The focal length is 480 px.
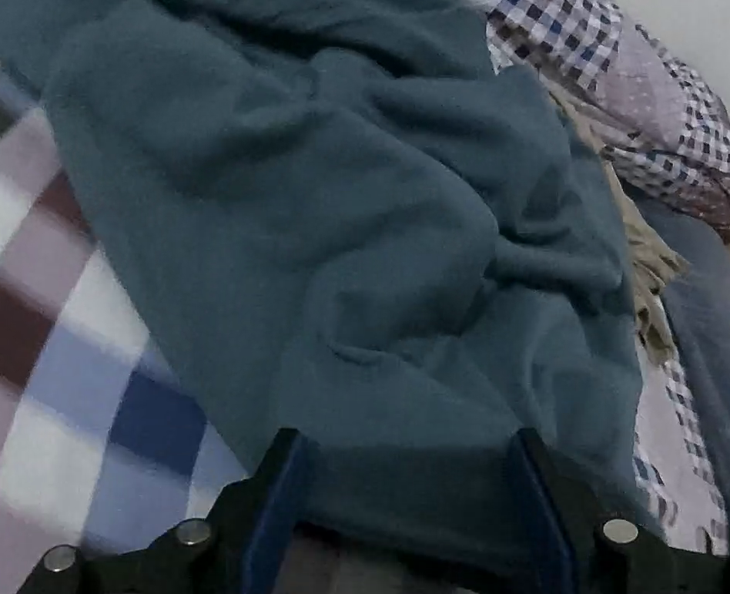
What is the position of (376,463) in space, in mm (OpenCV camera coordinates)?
(3, 43, 116)

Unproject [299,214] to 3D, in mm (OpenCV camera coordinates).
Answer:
(-20, -25, 142)

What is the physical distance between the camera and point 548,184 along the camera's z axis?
17.7cm

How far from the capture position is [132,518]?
10.0cm

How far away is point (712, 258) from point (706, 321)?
0.751 feet

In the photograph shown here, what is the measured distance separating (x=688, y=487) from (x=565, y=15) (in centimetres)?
77.1

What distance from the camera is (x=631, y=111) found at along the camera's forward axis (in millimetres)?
777

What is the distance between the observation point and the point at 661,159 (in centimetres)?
84.8

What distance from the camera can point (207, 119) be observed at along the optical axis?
0.438 feet

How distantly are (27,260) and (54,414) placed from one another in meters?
0.042

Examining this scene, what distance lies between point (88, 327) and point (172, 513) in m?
0.054

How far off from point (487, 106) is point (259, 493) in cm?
16.4

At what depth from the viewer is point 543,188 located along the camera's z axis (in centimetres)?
17.7

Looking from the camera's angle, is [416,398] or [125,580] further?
[416,398]

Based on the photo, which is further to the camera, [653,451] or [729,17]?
[729,17]

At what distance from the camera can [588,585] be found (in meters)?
0.060

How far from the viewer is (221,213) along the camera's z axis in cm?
13.9

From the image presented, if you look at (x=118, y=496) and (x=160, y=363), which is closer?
(x=118, y=496)

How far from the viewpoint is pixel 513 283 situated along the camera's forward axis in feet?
0.541

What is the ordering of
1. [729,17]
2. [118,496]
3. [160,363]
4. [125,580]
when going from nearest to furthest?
[125,580] < [118,496] < [160,363] < [729,17]

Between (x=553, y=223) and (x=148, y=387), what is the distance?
15.8 cm

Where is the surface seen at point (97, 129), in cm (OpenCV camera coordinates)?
(-8.7, -5.4, 12.9)

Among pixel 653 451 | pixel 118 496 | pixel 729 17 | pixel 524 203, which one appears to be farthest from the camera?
pixel 729 17
